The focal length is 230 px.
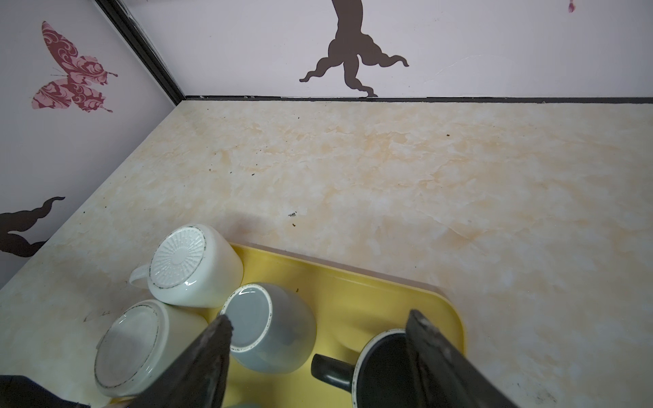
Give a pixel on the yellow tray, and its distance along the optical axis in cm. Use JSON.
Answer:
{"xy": [353, 283], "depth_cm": 29.7}

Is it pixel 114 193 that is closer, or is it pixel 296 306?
pixel 296 306

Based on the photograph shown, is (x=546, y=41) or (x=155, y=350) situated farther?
(x=546, y=41)

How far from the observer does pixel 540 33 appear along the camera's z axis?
37.0cm

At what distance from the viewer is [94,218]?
500 millimetres

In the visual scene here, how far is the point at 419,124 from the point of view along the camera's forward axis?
0.428 meters

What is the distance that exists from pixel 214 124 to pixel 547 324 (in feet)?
2.274

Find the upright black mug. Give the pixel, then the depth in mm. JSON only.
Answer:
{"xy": [382, 371], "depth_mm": 167}

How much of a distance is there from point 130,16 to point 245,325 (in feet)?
2.648

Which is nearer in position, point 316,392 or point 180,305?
point 316,392

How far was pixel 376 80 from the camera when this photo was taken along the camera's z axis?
0.507 metres

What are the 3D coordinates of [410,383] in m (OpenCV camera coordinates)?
(0.065, 0.122, 0.160)

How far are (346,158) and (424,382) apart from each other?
1.198ft

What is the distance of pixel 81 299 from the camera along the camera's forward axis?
0.388 m

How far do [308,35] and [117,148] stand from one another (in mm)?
588

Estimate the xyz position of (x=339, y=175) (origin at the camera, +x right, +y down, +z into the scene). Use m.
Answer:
(0.038, -0.035, 0.406)

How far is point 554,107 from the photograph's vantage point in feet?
1.247

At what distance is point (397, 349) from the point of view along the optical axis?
17.2cm

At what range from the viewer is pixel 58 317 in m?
0.378
